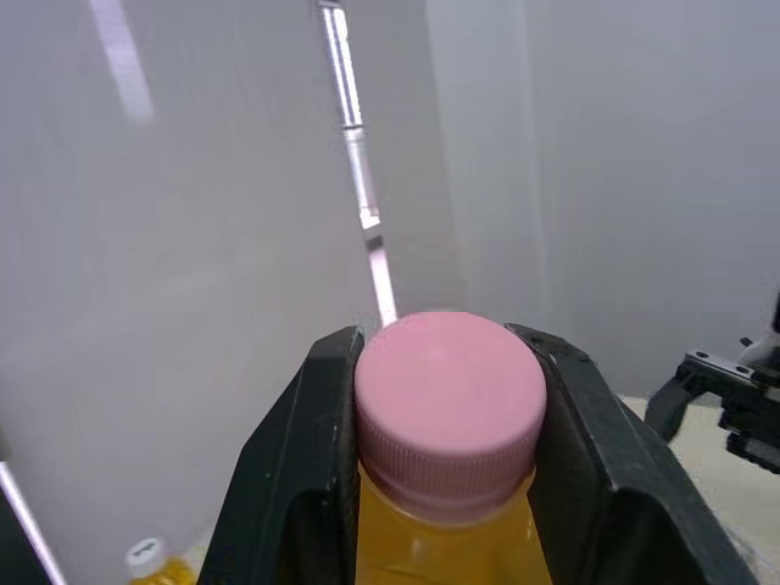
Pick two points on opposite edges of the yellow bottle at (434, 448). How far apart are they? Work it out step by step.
Physical span ≈ 2.7 cm
Edges: (359, 450), (533, 447)
Apparent span = √((533 - 359)² + (450 - 447)²) = 174 px
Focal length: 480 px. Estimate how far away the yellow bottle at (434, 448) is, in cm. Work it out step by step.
Distance from the camera = focal length · physical span / apparent span = 480 · 2.7 / 174 = 7.4 cm
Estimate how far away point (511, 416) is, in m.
0.07
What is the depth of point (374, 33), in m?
0.85
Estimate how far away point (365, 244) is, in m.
0.93
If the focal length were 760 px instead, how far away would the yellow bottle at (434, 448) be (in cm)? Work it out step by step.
Distance from the camera = focal length · physical span / apparent span = 760 · 2.7 / 174 = 11.8 cm
